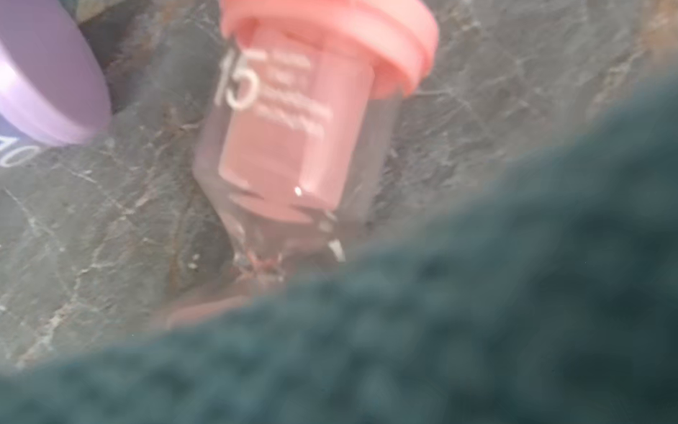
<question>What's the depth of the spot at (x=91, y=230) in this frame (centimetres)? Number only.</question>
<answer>12</answer>
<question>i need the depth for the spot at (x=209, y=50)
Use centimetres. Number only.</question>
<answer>12</answer>
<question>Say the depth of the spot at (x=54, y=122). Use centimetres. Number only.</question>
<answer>10</answer>
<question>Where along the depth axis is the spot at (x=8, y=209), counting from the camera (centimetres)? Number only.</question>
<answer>13</answer>
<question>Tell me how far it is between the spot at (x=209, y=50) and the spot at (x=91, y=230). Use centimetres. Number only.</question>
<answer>6</answer>
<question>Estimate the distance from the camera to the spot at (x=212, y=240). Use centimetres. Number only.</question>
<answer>12</answer>
